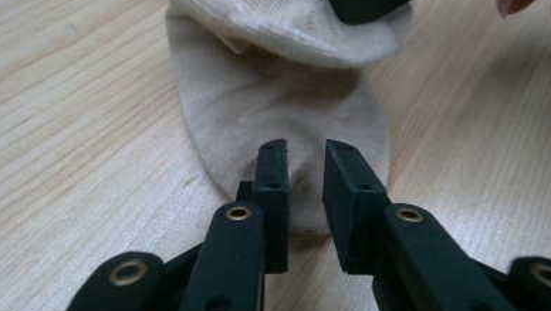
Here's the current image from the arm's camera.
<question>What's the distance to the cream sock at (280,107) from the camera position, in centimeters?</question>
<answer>11.8</answer>
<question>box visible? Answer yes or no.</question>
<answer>no</answer>
